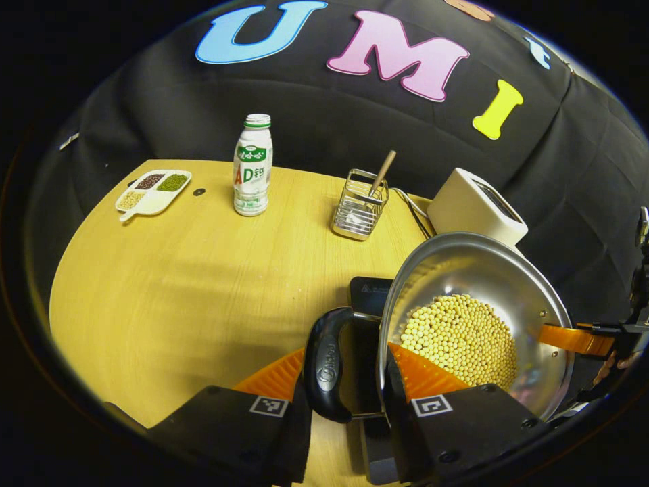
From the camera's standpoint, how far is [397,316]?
0.187m

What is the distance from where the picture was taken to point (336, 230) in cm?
38.5

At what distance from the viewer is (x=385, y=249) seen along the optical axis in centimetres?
39.5

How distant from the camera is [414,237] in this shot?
1.439 ft

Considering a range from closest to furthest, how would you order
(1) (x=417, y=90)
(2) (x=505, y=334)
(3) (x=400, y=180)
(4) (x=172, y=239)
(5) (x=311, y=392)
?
1. (5) (x=311, y=392)
2. (2) (x=505, y=334)
3. (4) (x=172, y=239)
4. (1) (x=417, y=90)
5. (3) (x=400, y=180)

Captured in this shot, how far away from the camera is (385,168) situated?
0.373m

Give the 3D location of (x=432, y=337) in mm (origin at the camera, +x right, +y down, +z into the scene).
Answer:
(107, 109, 181)

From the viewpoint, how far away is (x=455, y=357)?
0.163m

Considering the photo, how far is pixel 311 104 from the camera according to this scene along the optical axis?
1.439ft

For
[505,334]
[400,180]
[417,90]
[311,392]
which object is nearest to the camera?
[311,392]

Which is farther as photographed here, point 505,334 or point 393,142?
point 393,142

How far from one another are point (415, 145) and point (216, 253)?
0.583 meters

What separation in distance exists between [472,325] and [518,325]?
0.092 meters

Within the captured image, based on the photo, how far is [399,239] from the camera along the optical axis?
0.424 meters

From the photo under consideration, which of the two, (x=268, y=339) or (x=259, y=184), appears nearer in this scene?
(x=268, y=339)

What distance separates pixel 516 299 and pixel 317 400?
0.938 ft

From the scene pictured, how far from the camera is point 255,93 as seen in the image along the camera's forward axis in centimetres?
40.0

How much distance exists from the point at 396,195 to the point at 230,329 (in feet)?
1.762

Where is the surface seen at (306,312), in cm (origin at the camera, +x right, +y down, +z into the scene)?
(-2.5, 10.3, 27.3)

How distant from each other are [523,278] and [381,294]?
0.196 m

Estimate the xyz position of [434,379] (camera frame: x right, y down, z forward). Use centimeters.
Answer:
(5.3, 7.8, 7.8)

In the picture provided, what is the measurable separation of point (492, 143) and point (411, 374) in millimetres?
810

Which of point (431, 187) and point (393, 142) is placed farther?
point (431, 187)
